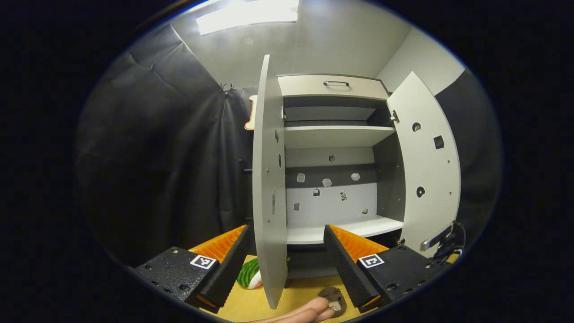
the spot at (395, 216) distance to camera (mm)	455
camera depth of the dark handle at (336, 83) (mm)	512
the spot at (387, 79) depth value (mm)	1303
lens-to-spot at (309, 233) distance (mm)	519
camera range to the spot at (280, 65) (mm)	1514
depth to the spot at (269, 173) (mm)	252
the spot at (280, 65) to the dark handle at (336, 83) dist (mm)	1528
